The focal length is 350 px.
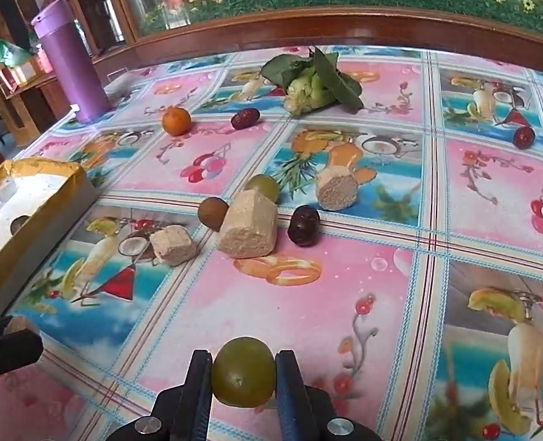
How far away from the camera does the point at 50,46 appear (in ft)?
1.333

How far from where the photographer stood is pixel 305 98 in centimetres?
32.9

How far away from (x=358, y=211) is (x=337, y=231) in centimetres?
2.4

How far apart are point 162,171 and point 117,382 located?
0.204m

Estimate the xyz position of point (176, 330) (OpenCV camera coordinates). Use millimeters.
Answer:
(-53, 61, 180)

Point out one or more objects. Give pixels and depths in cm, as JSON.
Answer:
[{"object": "green grape-like fruit", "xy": [245, 380], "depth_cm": 10.3}]

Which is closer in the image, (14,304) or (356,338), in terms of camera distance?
(356,338)

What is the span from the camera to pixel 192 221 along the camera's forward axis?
24.7cm

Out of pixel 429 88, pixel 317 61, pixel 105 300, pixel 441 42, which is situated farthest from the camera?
pixel 441 42

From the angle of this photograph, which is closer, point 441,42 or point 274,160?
point 274,160

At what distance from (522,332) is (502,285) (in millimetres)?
32

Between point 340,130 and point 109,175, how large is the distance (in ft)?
0.776

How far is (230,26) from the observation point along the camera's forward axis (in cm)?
115.9

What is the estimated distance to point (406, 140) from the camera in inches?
11.34

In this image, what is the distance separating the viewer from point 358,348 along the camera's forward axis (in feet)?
0.512

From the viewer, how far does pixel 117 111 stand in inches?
19.64

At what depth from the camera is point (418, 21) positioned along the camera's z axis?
909 millimetres

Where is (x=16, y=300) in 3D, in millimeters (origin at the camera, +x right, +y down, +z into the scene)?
(-208, 58, 220)
